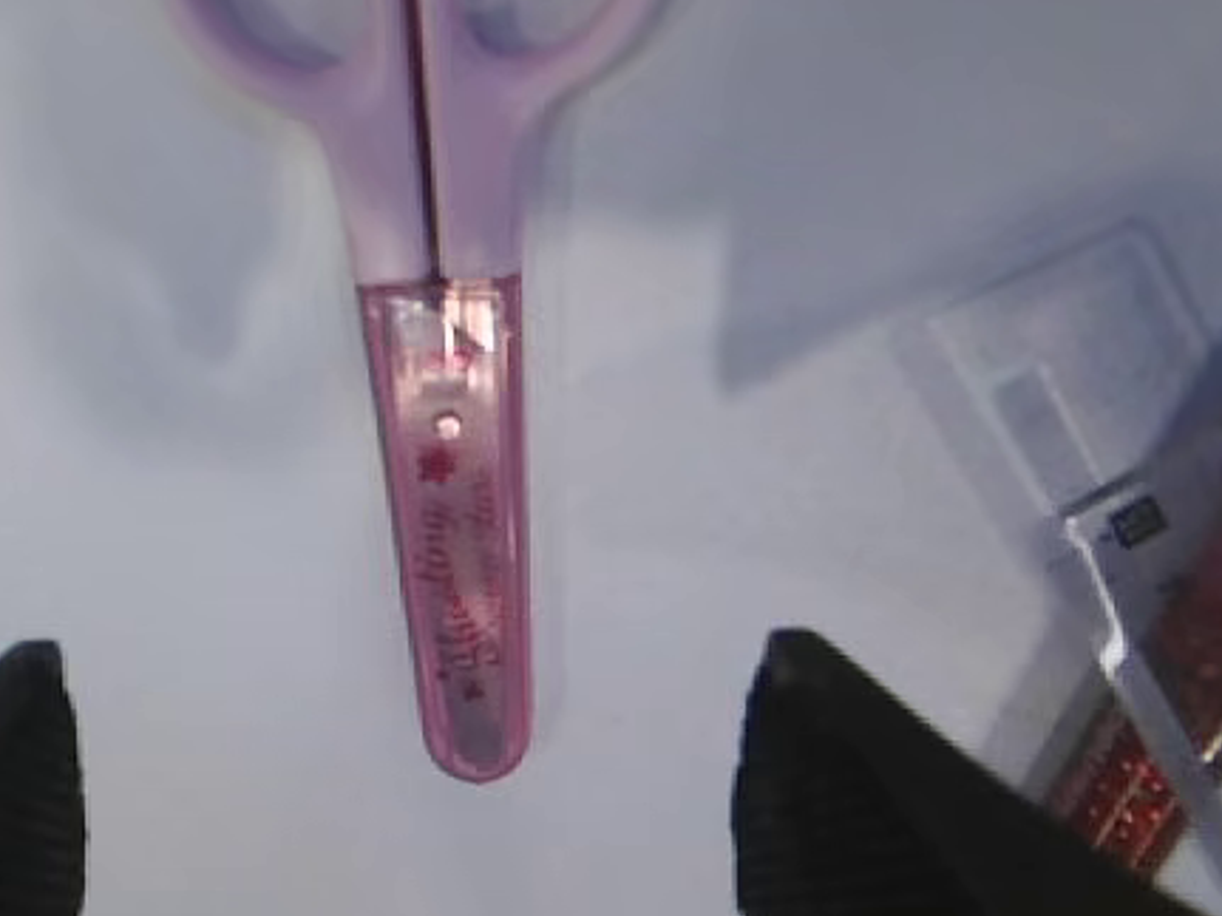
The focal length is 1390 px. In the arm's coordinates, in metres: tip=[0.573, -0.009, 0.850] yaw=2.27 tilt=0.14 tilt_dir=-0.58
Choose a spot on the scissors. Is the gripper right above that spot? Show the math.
Scissors: pixel (429, 214)
Going straight down, the gripper lands at: (447, 421)
Gap right in the image ≈ -0.003 m
Gap up in the image ≈ 0.025 m
Image right, in the arm's axes = (cos(yaw), sin(yaw)) = (cos(2.27), sin(2.27)) = (-0.644, 0.765)
Image up, in the arm's axes = (-sin(yaw), cos(yaw)) = (-0.765, -0.644)
Move = gap right × image right + gap up × image up = -0.003 × (-0.644, 0.765) + 0.025 × (-0.765, -0.644) = (-0.017, -0.018) m
Goal = tip + move = (0.573, -0.009) + (-0.017, -0.018) = (0.556, -0.027) m
Length of the move = √((-0.017)² + (-0.018)²) = 0.025 m
Lined up (within 0.02 m)? 0.025 ≥ 0.02, so no
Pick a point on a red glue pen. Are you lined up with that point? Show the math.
Red glue pen: pixel (1129, 798)
Going straight down, the gripper lands at: (447, 421)
Gap right in the image ≈ 0.082 m
Gap up in the image ≈ -0.040 m
Image right, in the arm's axes = (cos(yaw), sin(yaw)) = (cos(2.27), sin(2.27)) = (-0.644, 0.765)
Image up, in the arm's axes = (-sin(yaw), cos(yaw)) = (-0.765, -0.644)
Move = gap right × image right + gap up × image up = 0.082 × (-0.644, 0.765) + (-0.040) × (-0.765, -0.644) = (-0.022, 0.088) m
Goal = tip + move = (0.573, -0.009) + (-0.022, 0.088) = (0.551, 0.079) m
Length of the move = √((-0.022)² + 0.088²) = 0.091 m
Lined up (within 0.02 m)? 0.091 ≥ 0.02, so no
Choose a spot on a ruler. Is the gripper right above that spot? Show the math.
Ruler: pixel (1146, 537)
Going straight down, the gripper lands at: (447, 421)
Gap right in the image ≈ 0.075 m
Gap up in the image ≈ -0.003 m
Image right, in the arm's axes = (cos(yaw), sin(yaw)) = (cos(2.27), sin(2.27)) = (-0.644, 0.765)
Image up, in the arm's axes = (-sin(yaw), cos(yaw)) = (-0.765, -0.644)
Move = gap right × image right + gap up × image up = 0.075 × (-0.644, 0.765) + (-0.003) × (-0.765, -0.644) = (-0.046, 0.059) m
Goal = tip + move = (0.573, -0.009) + (-0.046, 0.059) = (0.527, 0.050) m
Length of the move = √((-0.046)² + 0.059²) = 0.075 m
Lined up (within 0.02 m)? 0.075 ≥ 0.02, so no
